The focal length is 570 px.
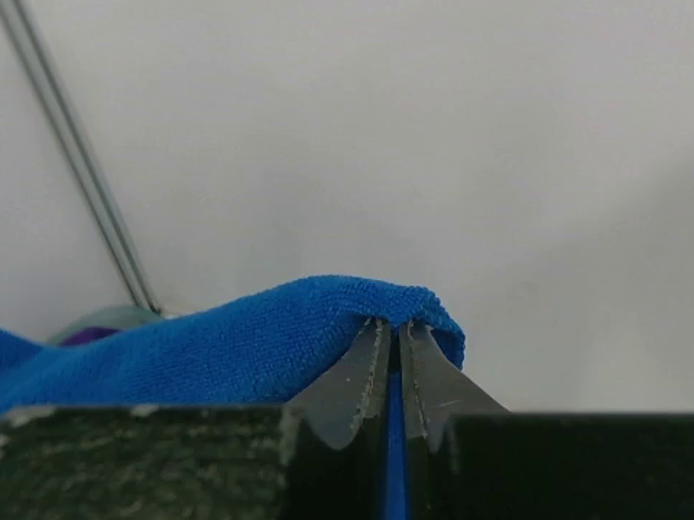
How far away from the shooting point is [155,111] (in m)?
0.74

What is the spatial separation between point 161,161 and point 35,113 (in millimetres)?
186

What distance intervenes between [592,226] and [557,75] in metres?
0.16

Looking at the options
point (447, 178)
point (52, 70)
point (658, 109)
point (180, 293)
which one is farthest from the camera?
point (180, 293)

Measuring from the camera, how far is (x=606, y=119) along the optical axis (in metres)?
0.48

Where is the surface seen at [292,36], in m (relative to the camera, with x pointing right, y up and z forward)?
(-0.054, 0.228, 0.576)

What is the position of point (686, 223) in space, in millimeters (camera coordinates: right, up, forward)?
(320, 35, 499)

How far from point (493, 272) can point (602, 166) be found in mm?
184

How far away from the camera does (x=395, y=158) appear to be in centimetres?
60.8

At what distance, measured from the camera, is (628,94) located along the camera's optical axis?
0.46m

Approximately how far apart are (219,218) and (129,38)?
0.26 m

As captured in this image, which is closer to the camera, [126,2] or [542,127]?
[542,127]

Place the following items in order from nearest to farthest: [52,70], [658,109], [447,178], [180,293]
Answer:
[658,109] < [447,178] < [52,70] < [180,293]

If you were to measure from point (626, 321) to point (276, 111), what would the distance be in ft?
1.51

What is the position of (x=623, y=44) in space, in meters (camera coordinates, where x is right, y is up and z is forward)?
(0.226, 0.177, 0.434)

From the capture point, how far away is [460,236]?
63.1 centimetres

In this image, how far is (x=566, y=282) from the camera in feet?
1.98

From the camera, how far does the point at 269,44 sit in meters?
0.59

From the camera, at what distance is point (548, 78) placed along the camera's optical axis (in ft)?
1.57

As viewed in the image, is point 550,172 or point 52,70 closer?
point 550,172

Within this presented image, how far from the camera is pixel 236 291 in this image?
2.966 ft

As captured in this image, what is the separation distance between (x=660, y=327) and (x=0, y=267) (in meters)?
0.86

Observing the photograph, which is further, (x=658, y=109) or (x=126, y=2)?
(x=126, y=2)
